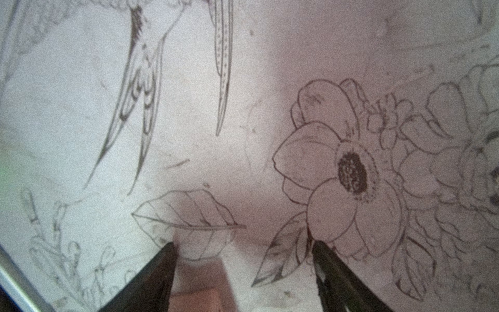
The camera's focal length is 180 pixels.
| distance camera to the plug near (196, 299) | 10 centimetres |
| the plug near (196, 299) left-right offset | 3 centimetres left |
